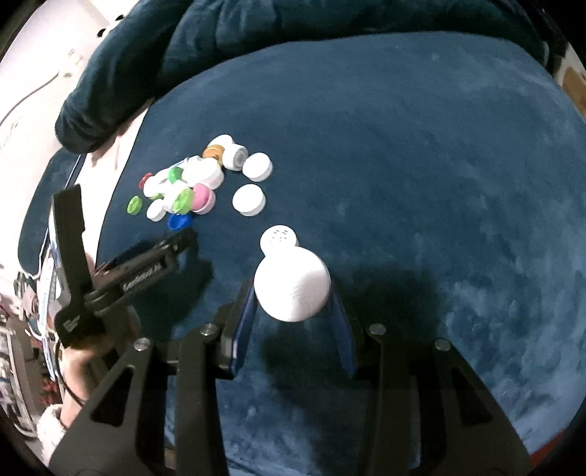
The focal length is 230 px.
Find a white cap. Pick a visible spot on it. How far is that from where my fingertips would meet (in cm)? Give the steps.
Where the fingertips would meet: pixel (291, 297), depth ≈ 12.9 cm
White cap: pixel (292, 280), depth ≈ 10.4 cm
Forward = object depth - fingertip depth = 10.4 - 12.9 = -2.5 cm
Right of the fingertips ≈ 0.0 cm
Down from the fingertips ≈ -1.6 cm
Straight-line distance = √(forward² + right² + down²) = √((-2.5)² + 0.0² + (-1.6)²) = 3.0 cm
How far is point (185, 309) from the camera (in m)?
0.189
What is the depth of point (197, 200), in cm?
20.9
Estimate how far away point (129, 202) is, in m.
0.298
